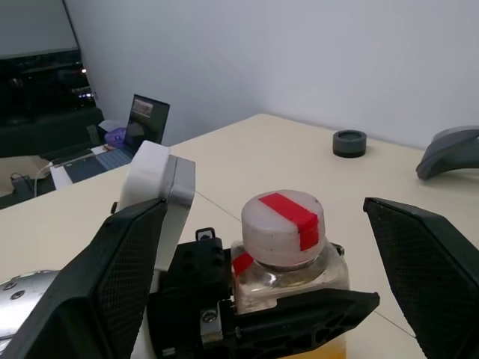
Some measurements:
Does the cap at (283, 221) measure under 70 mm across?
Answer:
yes
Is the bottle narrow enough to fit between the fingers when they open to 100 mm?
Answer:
yes
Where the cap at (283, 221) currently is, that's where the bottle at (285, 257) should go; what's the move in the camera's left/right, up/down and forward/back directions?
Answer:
1 mm left, 15 mm up and 0 mm back
